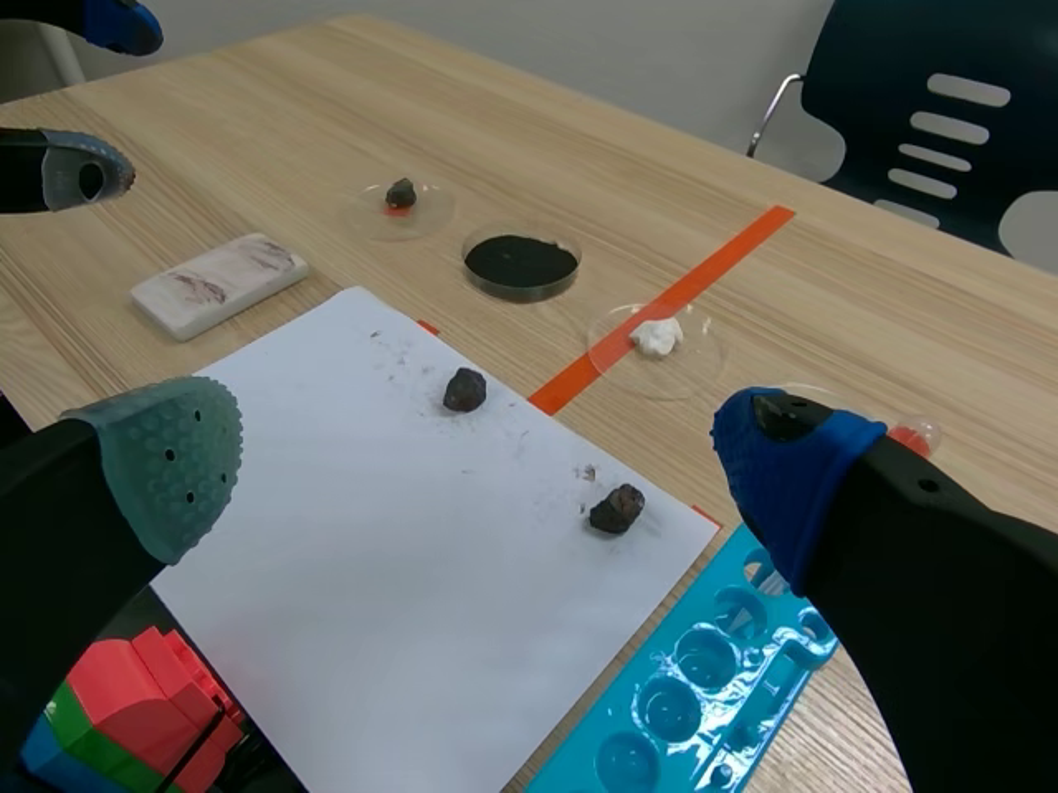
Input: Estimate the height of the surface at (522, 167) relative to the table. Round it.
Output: Its height is 0.00 meters.
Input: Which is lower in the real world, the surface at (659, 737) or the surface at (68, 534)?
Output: The surface at (659, 737) is lower.
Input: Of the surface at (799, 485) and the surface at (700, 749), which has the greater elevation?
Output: The surface at (799, 485) is higher.
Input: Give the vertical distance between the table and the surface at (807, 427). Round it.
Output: It's 0.22 meters up.
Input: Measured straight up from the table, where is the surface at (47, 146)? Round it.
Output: Its height is 0.19 meters.
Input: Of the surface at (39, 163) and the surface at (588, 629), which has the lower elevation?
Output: It's the surface at (588, 629).
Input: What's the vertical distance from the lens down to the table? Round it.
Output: The camera is at 0.29 meters.
